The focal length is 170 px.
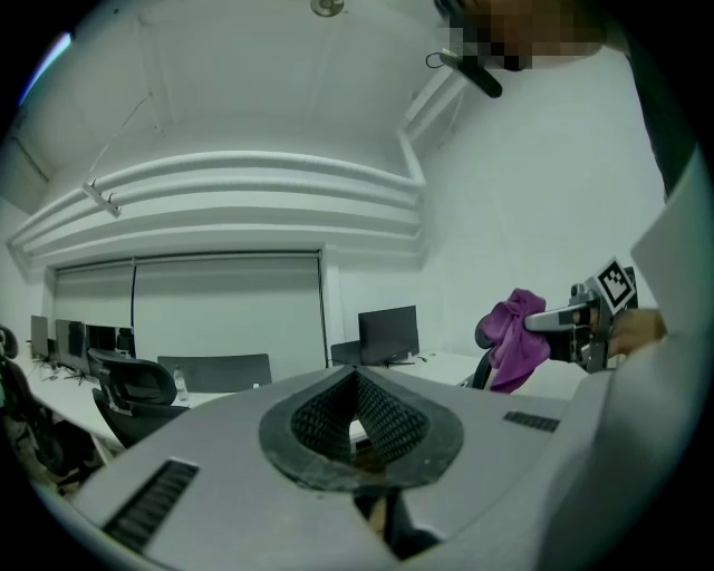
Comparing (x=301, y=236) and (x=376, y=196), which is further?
(x=301, y=236)

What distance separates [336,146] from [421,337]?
219.8 centimetres

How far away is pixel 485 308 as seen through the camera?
1.158 m

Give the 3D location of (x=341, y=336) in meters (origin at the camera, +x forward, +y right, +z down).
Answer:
(1.231, -0.100, 0.396)

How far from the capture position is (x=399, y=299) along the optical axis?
1.532m

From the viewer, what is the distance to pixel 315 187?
976 mm

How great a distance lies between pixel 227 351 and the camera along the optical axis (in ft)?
3.499

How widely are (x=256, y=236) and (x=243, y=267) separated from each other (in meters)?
0.302

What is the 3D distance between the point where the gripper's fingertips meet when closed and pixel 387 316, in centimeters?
112.7

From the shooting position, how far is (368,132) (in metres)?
1.671

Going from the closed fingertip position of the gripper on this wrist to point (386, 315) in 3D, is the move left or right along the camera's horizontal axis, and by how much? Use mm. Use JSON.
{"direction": "right", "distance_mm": 219}

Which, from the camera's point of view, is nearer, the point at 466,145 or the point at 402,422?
the point at 402,422

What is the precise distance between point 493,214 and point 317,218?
1.454m

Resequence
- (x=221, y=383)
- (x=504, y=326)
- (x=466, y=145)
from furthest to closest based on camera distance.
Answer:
(x=466, y=145)
(x=221, y=383)
(x=504, y=326)

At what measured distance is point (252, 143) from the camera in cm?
114.1

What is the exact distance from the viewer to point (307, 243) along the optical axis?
1313 millimetres

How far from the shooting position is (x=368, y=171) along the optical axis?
0.910 metres

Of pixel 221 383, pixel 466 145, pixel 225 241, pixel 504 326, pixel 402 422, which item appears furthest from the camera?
pixel 466 145

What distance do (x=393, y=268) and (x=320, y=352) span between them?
1.009 m

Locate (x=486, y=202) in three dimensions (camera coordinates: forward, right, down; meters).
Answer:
(1.115, 1.105, -0.685)

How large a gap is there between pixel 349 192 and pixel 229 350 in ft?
4.875

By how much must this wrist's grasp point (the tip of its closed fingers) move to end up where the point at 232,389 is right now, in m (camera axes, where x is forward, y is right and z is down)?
(0.713, -0.787, 0.623)

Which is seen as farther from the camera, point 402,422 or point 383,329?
point 383,329

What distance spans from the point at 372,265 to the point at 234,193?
4.120ft

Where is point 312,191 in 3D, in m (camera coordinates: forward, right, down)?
(0.999, -0.276, -0.607)

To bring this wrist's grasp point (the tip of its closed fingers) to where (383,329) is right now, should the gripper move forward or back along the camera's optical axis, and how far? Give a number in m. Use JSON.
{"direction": "forward", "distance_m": 1.049}

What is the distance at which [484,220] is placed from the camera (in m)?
1.152
